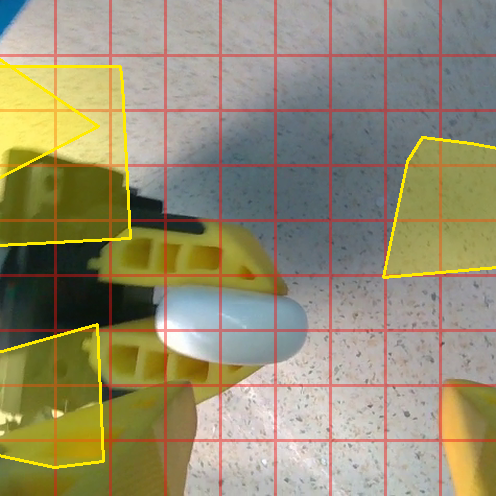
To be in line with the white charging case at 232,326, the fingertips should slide 1 in left.
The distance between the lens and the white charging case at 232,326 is 5 in.
